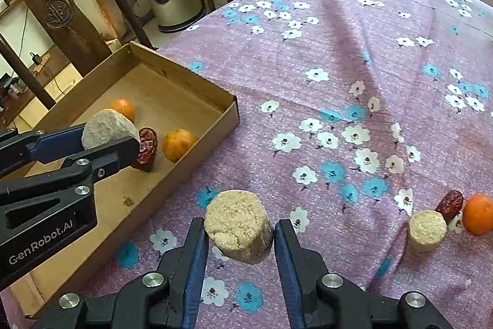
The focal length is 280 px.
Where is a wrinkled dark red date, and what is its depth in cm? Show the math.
Position in the image: (150, 142)
Opposite edges: (141, 170), (150, 128)
Apparent size = √((150 - 141)² + (170 - 128)²) = 43 px
Actual size ≈ 4.3 cm
Distance from the camera = focal length · actual size / apparent size = 280 · 4.3 / 43 = 28.0 cm
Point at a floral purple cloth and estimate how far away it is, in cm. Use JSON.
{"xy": [375, 99], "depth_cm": 24.9}
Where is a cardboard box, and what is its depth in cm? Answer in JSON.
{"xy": [170, 96], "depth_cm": 32.6}
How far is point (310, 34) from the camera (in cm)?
35.4
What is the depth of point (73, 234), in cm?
10.0
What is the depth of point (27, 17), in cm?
133.7
